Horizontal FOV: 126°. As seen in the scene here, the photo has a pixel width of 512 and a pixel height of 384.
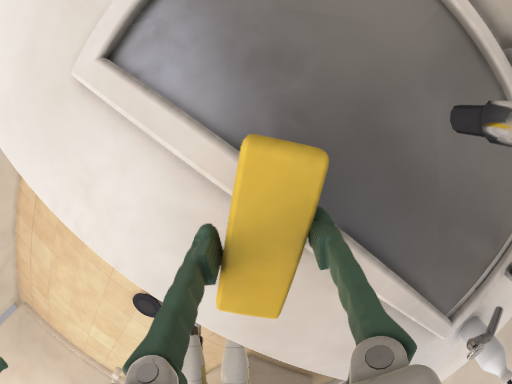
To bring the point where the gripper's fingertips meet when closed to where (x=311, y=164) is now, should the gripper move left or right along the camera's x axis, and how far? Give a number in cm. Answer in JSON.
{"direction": "right", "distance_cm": 2.6}

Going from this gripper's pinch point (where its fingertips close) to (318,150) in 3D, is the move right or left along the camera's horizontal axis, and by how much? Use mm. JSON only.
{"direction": "right", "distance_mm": 32}

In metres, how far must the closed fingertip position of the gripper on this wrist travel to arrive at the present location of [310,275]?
0.151

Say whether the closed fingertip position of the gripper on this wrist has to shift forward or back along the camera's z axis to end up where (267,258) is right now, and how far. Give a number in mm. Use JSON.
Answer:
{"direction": "back", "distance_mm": 22}

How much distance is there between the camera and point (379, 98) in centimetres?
21.5

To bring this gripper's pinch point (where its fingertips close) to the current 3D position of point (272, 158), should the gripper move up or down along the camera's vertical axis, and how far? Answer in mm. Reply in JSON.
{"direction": "up", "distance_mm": 52}

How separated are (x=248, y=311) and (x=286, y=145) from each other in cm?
12.8

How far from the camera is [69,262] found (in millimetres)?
1491

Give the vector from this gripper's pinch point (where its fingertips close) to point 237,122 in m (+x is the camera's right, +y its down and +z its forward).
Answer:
(-0.025, -0.104, 0.057)

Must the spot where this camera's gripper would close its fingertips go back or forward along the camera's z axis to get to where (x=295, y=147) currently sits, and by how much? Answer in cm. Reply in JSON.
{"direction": "back", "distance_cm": 4.1}

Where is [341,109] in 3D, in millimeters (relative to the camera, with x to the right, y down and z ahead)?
(89, -86, 222)

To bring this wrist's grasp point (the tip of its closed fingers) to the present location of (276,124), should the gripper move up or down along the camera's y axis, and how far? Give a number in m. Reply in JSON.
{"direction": "up", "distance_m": 0.102}

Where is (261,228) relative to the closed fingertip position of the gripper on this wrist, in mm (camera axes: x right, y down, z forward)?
(-2, -11, -29)

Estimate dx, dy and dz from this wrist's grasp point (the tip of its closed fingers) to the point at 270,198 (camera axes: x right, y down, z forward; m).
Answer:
(0.003, -0.029, -0.035)

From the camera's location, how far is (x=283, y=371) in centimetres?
168.8

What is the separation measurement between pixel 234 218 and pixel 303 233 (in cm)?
4.5

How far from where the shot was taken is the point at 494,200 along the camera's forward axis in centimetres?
24.0

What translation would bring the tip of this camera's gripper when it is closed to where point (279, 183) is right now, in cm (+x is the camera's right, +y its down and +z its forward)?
(0.8, -3.8, -3.8)

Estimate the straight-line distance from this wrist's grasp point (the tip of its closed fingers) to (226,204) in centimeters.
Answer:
9.8

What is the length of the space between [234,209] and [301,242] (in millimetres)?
48
